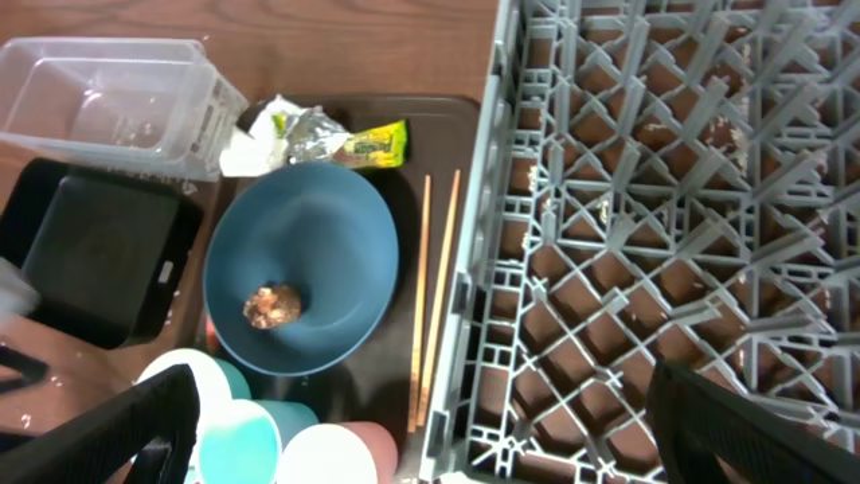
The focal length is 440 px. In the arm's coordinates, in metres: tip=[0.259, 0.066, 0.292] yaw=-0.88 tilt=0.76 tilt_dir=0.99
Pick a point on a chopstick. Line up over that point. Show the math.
Chopstick: at (425, 210)
Spot straight below the gripper: (521, 377)
Gap right in the picture ≈ -0.084 m
Gap up in the picture ≈ 0.157 m
Picture right, in the arm's axes = (cos(yaw), sin(yaw)) = (cos(-0.88), sin(-0.88)) = (0.637, -0.771)
Picture up, in the arm's axes = (-sin(yaw), cos(yaw)) = (0.771, 0.637)
Move = gap right * picture right + gap up * picture up = -0.084 * (0.637, -0.771) + 0.157 * (0.771, 0.637) = (0.068, 0.165) m
Target = tip + move = (0.259, 0.066) + (0.068, 0.165) = (0.327, 0.231) m
Distance to move = sqrt(0.068^2 + 0.165^2) = 0.178 m
Lined up before moving (within 0.02 m)? 0.178 >= 0.02, so no
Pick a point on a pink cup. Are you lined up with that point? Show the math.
Pink cup: at (356, 442)
Spot straight below the gripper: (521, 377)
Gap right in the picture ≈ -0.114 m
Gap up in the picture ≈ -0.045 m
Picture right, in the arm's axes = (cos(yaw), sin(yaw)) = (cos(-0.88), sin(-0.88)) = (0.637, -0.771)
Picture up, in the arm's axes = (-sin(yaw), cos(yaw)) = (0.771, 0.637)
Move = gap right * picture right + gap up * picture up = -0.114 * (0.637, -0.771) + (-0.045) * (0.771, 0.637) = (-0.107, 0.059) m
Target = tip + move = (0.259, 0.066) + (-0.107, 0.059) = (0.152, 0.125) m
Distance to move = sqrt((-0.107)^2 + 0.059^2) = 0.122 m
Lined up (within 0.02 m)? 0.122 >= 0.02, so no
